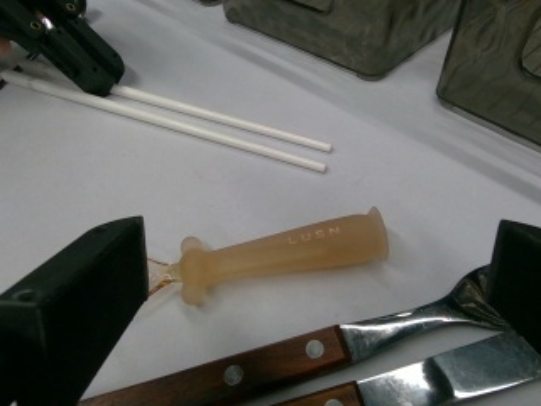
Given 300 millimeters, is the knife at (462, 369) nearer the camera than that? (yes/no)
yes
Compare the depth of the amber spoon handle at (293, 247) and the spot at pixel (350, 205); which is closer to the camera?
the amber spoon handle at (293, 247)
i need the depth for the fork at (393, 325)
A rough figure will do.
about 12 centimeters
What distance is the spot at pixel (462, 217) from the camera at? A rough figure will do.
about 15 centimeters
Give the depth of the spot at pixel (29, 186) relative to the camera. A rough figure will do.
about 19 centimeters
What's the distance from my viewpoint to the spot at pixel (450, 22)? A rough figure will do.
about 24 centimeters
